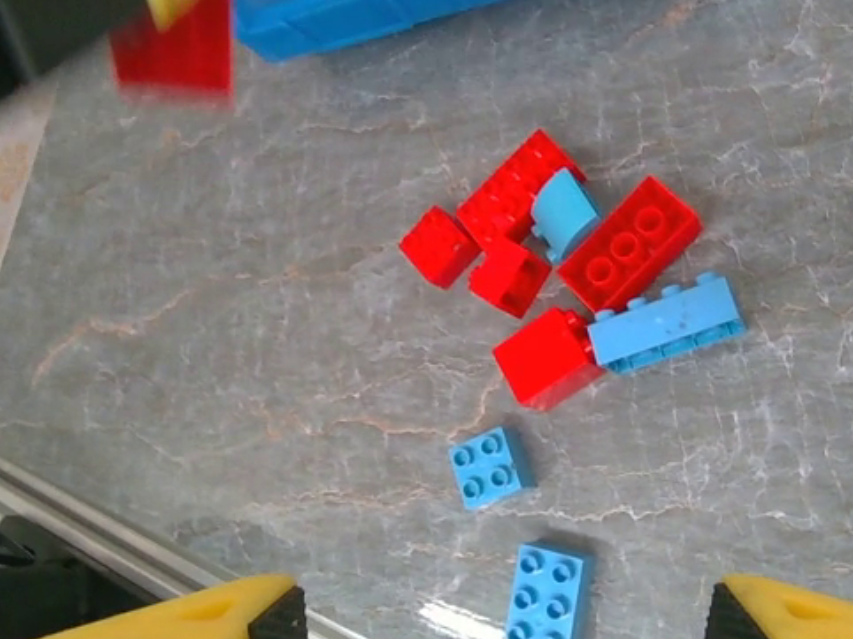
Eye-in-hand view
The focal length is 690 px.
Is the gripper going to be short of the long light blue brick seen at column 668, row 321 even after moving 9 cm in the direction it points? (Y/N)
Y.
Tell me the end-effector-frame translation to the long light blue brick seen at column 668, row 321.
Using the gripper's own axes, the move from the fingertips to the long light blue brick seen at column 668, row 321 is 7.0 cm right, 4.8 cm down and 20.3 cm forward.
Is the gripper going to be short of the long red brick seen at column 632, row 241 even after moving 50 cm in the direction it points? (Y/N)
N.
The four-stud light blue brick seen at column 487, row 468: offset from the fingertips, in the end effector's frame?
Go 0.8 cm left, 12.8 cm down and 20.7 cm forward.
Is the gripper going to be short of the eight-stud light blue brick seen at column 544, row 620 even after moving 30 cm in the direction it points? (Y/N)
N.
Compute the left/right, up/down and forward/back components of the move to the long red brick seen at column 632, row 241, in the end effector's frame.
In the gripper's own frame, the offset from the fingertips to the long red brick seen at column 632, row 241 is 6.1 cm right, 2.6 cm down and 24.5 cm forward.
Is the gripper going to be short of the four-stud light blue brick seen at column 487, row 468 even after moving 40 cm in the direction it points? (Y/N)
N.
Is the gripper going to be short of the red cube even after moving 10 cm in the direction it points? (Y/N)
Y.
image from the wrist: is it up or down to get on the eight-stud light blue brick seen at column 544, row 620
Needs to go down.
